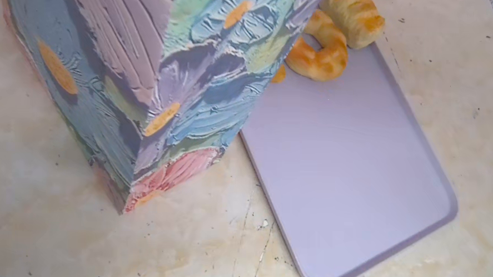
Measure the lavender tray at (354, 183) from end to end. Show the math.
Real span ≈ 23.8 cm
Opposite edges: (293, 72), (389, 256)
Span in pixels = √((389 - 293)² + (256 - 72)²) = 208 px
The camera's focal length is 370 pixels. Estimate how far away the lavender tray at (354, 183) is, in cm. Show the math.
Distance from the camera = focal length · real span / span in pixels = 370 · 23.8 / 208 = 42.3 cm
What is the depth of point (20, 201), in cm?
30.1
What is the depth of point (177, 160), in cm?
30.4
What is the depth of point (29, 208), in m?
0.30
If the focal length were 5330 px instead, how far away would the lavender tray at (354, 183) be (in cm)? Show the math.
Distance from the camera = focal length · real span / span in pixels = 5330 · 23.8 / 208 = 609.9 cm
